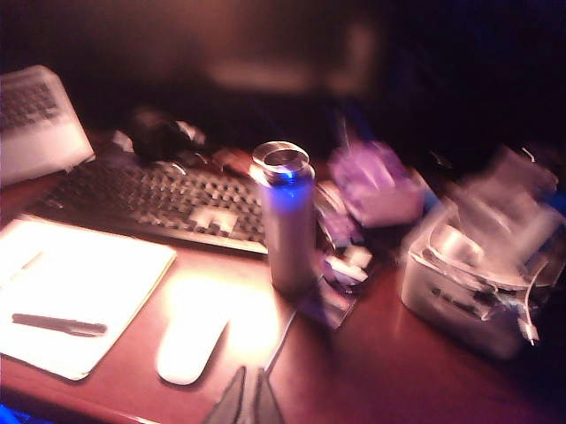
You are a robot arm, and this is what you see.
Along the camera's viewing axis, the white flask at (287, 222) is 48 centimeters out.
The lateral shift required before the jaws line up with the white mouse at (190, 345) is 11 centimeters to the left.
Along the camera's viewing axis, the white mouse at (190, 345) is 49 centimeters out.
